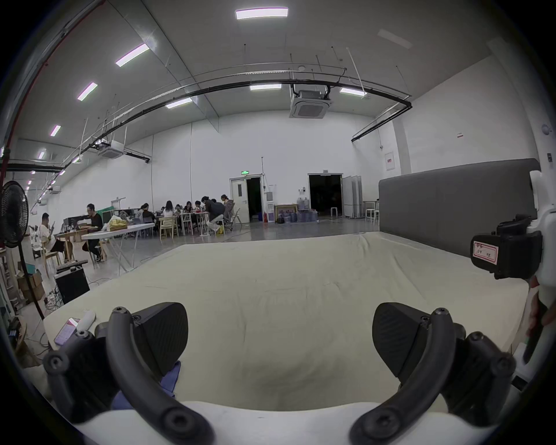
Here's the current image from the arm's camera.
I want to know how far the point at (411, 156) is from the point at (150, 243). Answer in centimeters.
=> 1090 cm
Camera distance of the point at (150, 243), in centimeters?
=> 390 cm
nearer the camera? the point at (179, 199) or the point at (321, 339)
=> the point at (321, 339)
